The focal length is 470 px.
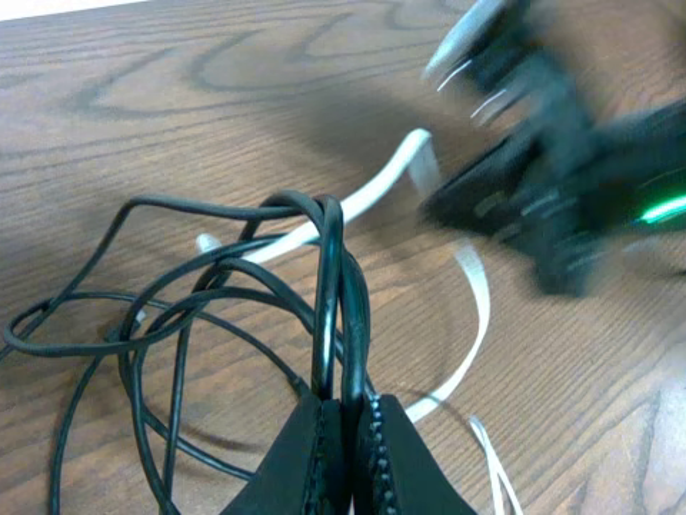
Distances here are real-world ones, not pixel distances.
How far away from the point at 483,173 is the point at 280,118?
219 mm

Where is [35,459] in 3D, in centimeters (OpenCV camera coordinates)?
(-15.7, 10.3, 23.7)

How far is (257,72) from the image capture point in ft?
1.36

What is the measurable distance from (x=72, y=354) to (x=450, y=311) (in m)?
0.25

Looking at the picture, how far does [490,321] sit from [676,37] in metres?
0.66

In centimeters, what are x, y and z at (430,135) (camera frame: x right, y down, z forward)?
(8.4, -11.6, 44.0)

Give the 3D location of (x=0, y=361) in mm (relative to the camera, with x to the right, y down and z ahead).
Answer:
(-187, 57, 254)

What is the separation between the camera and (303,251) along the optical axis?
34.1 centimetres

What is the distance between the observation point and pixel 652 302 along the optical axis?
1.367ft

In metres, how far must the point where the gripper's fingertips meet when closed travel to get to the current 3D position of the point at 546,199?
0.16

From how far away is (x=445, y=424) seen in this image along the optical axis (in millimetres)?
307

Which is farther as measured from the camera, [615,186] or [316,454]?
[615,186]

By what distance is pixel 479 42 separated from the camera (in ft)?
0.71

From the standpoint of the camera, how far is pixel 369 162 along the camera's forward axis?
0.40 metres

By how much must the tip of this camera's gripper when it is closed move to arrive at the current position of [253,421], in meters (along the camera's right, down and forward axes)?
(-0.054, 0.063, 0.181)

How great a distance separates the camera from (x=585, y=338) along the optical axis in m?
0.38

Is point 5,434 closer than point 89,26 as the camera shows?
Yes

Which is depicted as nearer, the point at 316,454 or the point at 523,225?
the point at 316,454

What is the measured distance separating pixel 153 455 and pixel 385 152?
11.52 inches

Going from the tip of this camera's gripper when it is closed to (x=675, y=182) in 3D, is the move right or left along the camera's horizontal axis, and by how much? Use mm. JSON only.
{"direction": "right", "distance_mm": 130}

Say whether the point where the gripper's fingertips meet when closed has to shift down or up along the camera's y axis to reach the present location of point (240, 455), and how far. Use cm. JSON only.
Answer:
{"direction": "down", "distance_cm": 7.9}

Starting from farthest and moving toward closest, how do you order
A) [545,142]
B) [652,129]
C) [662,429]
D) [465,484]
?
[662,429] → [465,484] → [545,142] → [652,129]

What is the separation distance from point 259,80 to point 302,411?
0.38m

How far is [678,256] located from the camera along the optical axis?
0.46 metres

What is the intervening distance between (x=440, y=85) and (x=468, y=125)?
0.06m

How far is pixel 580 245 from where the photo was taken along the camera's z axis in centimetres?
21.2

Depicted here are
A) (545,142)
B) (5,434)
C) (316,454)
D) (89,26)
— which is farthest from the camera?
(89,26)
